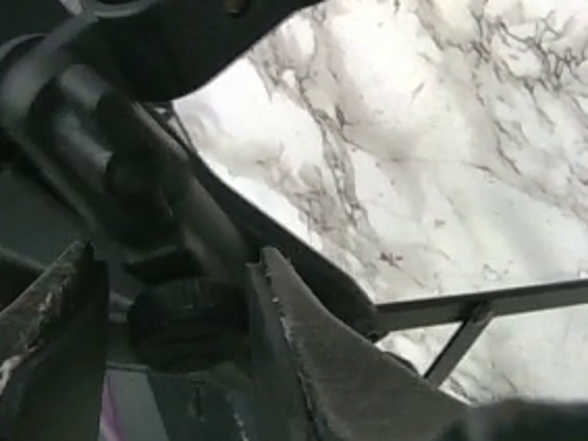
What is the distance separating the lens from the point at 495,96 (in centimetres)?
39.6

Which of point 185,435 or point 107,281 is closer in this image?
point 107,281

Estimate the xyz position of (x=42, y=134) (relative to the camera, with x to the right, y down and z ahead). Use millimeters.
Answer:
(-39, -13, 121)

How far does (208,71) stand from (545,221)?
0.885 feet

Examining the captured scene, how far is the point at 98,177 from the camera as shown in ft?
0.40

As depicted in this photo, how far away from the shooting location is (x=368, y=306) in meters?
0.19

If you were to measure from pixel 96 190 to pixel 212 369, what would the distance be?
5.0 cm

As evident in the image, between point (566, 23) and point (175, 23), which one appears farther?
point (566, 23)

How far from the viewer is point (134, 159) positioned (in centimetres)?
12.1

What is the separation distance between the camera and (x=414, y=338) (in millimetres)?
413

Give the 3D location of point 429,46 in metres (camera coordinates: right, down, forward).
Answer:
(0.069, -0.090, 0.426)

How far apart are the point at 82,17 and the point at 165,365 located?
63 mm

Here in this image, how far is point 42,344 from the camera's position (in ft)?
0.32

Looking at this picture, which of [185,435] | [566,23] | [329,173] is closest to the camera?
[566,23]

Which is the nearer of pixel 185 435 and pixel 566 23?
pixel 566 23

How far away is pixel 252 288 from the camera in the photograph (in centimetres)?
12.5

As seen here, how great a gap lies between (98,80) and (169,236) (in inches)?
1.38

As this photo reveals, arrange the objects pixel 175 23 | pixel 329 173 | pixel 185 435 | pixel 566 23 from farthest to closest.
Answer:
1. pixel 185 435
2. pixel 329 173
3. pixel 566 23
4. pixel 175 23

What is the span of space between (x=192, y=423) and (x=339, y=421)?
0.47 metres

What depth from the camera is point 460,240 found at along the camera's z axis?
0.40 meters

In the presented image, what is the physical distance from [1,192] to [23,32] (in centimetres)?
3.6

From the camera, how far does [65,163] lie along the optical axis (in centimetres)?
12.3

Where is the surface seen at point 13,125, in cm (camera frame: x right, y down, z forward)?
(-4.4, -1.5, 12.3)
